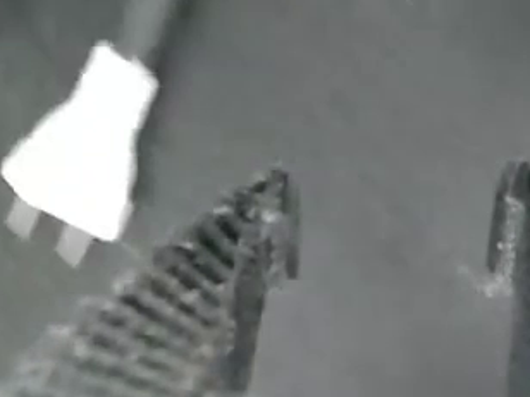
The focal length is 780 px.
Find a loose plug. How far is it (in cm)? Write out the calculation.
Pixel: (80, 150)
Endpoints: (36, 124), (133, 182)
Size in the image = √((133 - 36)² + (182 - 124)²) = 113 px
True size ≈ 2.5 cm
Distance = focal length · true size / size in the image = 780 · 2.5 / 113 = 17.3 cm
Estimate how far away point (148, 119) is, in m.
0.176
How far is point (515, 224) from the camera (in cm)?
10.8
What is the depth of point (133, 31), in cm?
16.7
